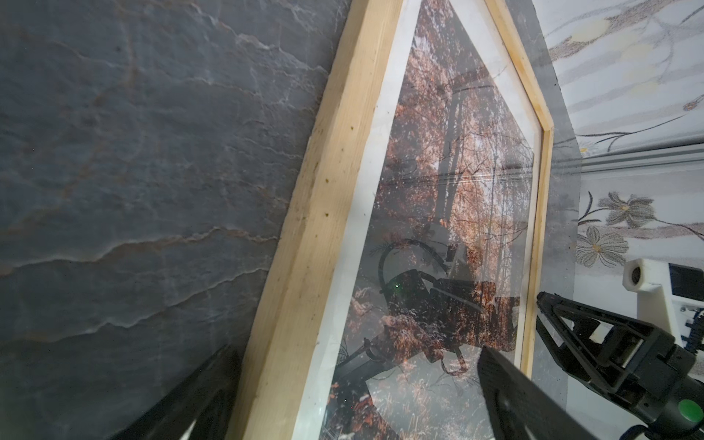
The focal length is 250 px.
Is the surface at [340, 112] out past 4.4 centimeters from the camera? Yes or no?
yes
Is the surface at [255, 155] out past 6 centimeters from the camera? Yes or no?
yes
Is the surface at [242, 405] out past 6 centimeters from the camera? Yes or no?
yes
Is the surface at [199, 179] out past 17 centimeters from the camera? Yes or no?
no
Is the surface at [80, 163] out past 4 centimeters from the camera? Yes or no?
yes
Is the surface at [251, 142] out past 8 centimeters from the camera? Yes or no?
yes
